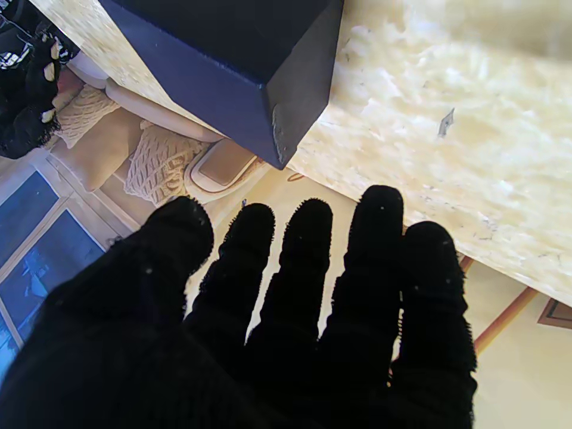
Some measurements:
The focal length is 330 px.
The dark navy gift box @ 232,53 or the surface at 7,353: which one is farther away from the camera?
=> the surface at 7,353
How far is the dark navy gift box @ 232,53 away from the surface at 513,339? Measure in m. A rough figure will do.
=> 0.42 m
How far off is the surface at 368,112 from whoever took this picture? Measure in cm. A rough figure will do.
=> 28 cm
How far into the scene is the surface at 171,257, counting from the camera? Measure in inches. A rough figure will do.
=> 3 in
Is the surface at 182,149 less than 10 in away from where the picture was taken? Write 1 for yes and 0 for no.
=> 0
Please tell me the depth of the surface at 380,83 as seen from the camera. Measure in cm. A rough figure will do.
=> 24 cm
